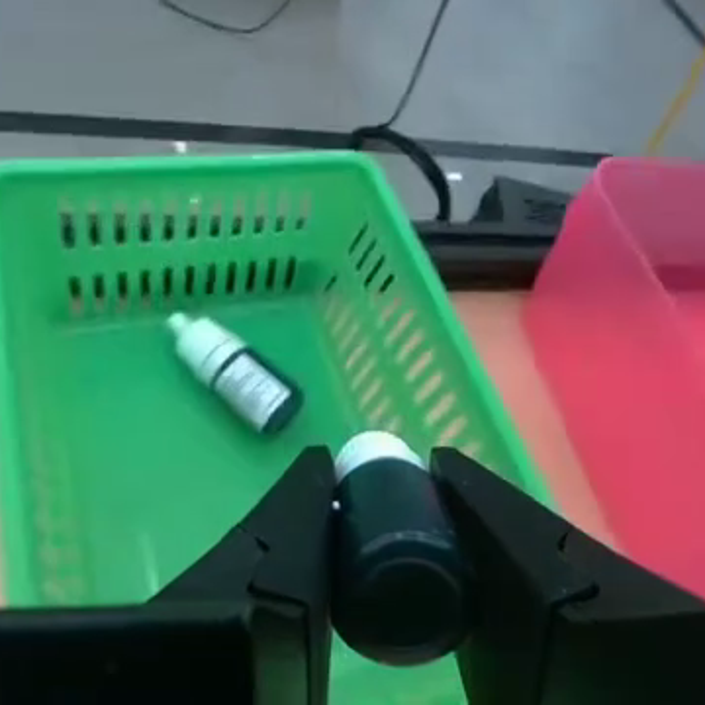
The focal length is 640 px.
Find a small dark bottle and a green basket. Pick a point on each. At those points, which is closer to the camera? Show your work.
Small dark bottle: at (388, 559), depth ≈ 7.2 cm
Green basket: at (179, 373), depth ≈ 20.2 cm
Depths: 7.2 < 20.2
Closer: small dark bottle
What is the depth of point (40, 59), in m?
1.569
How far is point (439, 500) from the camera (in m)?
0.087
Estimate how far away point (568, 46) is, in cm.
230.0
